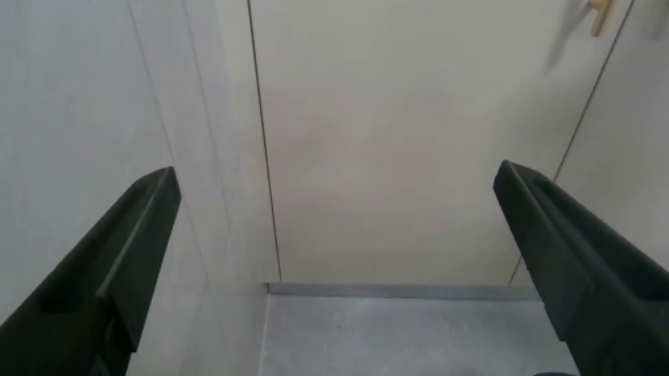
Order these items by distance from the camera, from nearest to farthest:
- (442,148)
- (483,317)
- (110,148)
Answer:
(110,148) < (442,148) < (483,317)

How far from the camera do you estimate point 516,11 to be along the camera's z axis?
0.453m

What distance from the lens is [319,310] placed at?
30.62 inches

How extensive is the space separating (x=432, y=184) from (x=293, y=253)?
0.816ft

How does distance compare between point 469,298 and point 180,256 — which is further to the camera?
point 469,298

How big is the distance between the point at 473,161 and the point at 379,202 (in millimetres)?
136

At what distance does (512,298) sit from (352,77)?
0.556 meters

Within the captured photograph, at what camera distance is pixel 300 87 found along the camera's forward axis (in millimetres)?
495

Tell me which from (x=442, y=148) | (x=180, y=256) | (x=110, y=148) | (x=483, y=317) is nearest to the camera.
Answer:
(x=110, y=148)

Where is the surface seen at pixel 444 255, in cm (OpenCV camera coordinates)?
(17.5, 10.8, 70.0)

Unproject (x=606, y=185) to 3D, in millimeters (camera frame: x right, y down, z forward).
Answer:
(368, -3, 604)

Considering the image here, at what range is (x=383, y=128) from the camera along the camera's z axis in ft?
1.759

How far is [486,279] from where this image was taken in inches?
29.35

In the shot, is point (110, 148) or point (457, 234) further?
point (457, 234)

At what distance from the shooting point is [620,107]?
0.529 metres

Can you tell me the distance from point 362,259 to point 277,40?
38.2cm

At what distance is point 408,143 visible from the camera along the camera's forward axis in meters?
0.550

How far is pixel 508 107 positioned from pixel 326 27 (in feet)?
0.776

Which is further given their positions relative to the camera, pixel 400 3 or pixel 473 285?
pixel 473 285

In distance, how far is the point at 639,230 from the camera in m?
0.658

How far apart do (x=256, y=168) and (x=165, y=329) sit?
29.4 centimetres

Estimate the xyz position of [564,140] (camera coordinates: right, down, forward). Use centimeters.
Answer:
(28.6, -5.9, 55.5)

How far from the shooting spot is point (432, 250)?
688 mm
